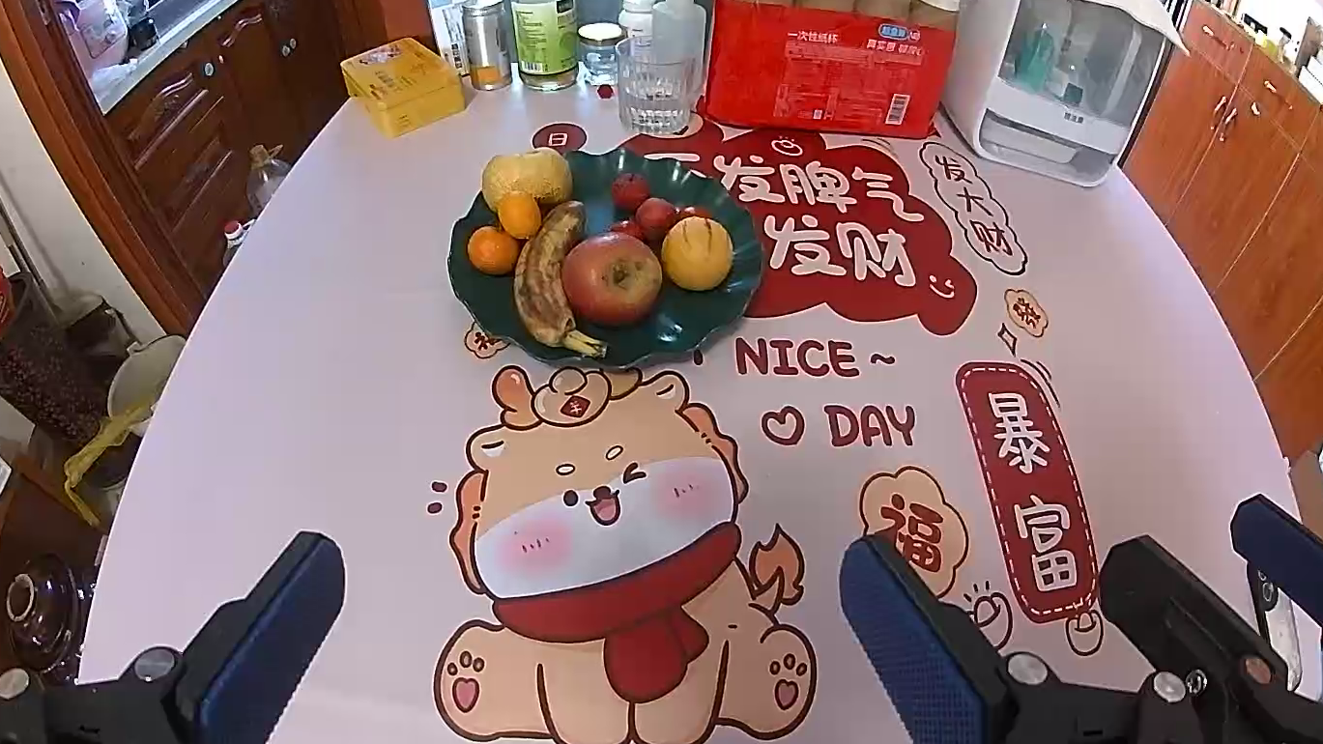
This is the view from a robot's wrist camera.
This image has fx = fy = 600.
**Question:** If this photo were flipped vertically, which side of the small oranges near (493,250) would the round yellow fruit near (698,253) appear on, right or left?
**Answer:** right

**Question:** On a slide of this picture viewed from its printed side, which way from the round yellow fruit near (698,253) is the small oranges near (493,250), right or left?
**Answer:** left

